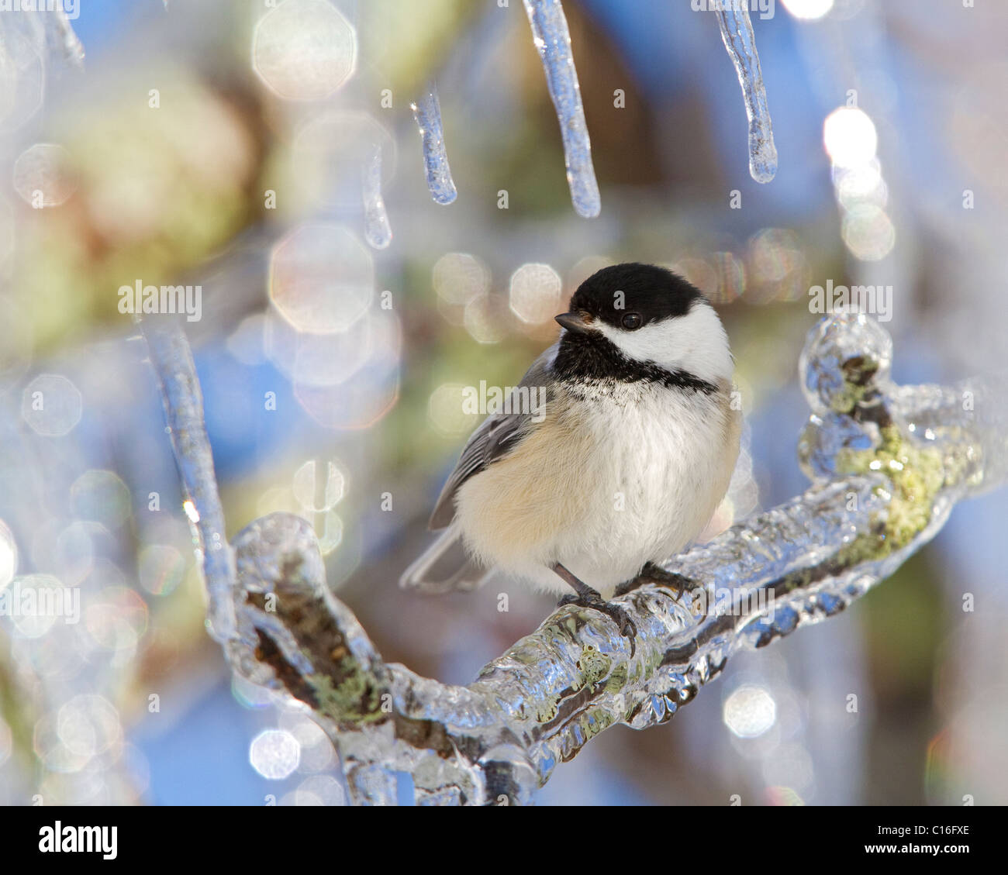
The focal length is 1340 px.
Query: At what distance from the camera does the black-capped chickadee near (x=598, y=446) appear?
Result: About 23.4 cm from the camera.
